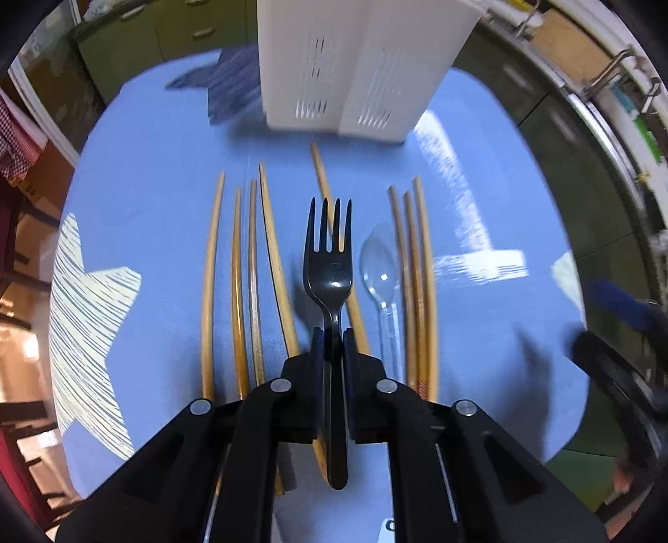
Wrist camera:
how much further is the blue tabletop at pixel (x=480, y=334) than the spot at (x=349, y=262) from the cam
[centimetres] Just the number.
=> 4.2
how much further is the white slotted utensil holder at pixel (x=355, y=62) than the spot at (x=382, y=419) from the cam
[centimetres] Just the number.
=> 6.4
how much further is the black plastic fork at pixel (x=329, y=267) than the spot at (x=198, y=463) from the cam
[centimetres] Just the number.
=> 8.8
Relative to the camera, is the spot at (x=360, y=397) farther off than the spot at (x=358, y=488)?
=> No
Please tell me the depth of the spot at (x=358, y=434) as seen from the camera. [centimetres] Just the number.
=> 6.6
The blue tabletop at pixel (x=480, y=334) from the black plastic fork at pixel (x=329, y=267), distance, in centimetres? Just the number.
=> 14.1
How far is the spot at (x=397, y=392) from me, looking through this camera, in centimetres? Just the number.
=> 7.6
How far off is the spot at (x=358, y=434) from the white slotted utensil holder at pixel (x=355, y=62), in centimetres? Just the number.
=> 20.4
